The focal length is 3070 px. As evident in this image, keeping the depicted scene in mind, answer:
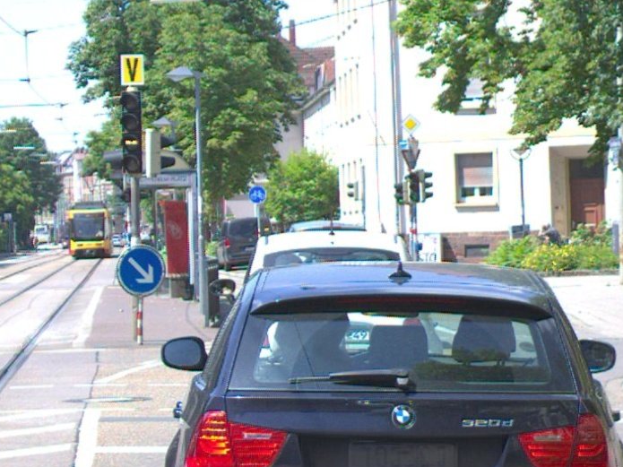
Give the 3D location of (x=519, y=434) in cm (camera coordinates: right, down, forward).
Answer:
(71, 68, 1050)

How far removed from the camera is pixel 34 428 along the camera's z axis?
76.4 ft

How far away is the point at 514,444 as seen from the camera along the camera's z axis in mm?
10550

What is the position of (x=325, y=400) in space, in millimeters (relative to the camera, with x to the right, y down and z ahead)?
(48, 570, 10584)

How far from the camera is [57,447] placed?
21.2m

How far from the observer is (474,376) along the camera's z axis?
1070 cm

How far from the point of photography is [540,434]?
1052 cm

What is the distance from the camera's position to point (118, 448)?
70.2 feet

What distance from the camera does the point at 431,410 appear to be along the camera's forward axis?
10.5 m

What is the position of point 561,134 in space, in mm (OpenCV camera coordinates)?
(6216, -2435, 76324)

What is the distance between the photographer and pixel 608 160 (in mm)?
77651

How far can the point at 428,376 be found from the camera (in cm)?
1133
